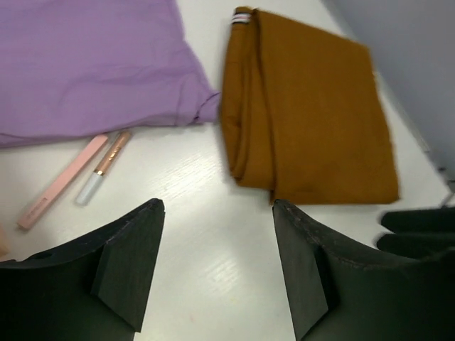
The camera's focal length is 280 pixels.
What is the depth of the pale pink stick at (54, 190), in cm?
30.3
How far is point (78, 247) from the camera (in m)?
0.08
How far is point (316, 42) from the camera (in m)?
0.47
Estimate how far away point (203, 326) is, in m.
0.34
